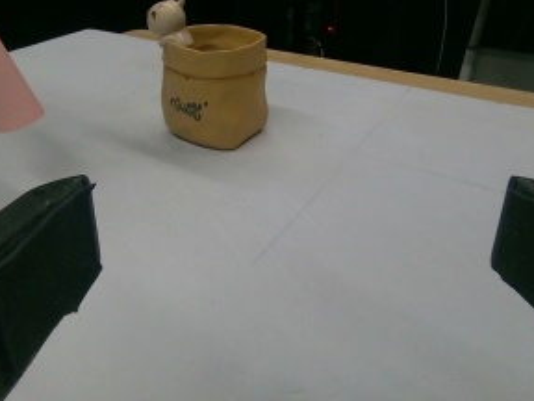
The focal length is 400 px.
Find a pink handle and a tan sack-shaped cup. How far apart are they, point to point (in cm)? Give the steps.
Pink handle: pixel (8, 103), depth ≈ 23.5 cm
Tan sack-shaped cup: pixel (214, 95), depth ≈ 28.5 cm
Offset across the image ≈ 11.6 cm
Depth offset = 28.5 - 23.5 = 5.0 cm
Total distance = √(offset across the image² + depth offset²) = √(11.6² + 5.0²) = 12.6 cm
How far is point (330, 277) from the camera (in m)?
0.203
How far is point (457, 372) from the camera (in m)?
0.160
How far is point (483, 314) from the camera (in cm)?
18.1
